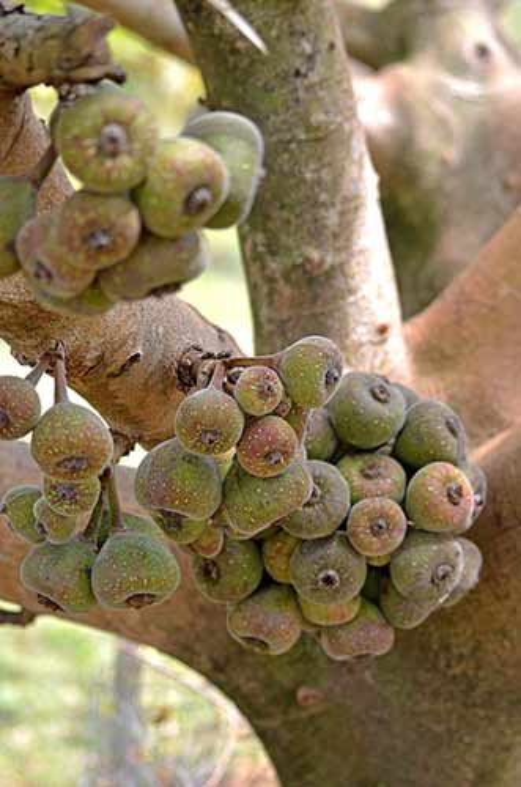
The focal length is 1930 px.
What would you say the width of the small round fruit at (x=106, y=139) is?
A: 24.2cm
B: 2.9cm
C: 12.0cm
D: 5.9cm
B

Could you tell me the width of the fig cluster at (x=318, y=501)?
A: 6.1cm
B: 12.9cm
B

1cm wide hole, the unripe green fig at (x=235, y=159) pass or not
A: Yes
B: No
B

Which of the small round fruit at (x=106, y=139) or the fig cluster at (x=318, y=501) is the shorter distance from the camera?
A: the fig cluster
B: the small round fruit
B

